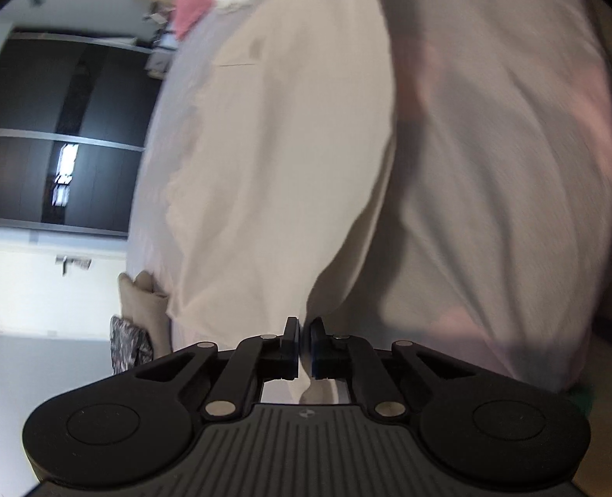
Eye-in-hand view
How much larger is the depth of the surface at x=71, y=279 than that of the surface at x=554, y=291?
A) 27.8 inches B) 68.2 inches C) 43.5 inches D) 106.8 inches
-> B) 68.2 inches
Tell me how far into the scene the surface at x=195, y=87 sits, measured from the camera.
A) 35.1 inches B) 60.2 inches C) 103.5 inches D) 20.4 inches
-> D) 20.4 inches
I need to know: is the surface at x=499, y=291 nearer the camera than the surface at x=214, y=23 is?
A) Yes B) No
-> A) Yes
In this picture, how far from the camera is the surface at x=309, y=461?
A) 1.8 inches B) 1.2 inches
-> A) 1.8 inches
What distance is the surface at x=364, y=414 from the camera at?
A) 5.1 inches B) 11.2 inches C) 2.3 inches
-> C) 2.3 inches
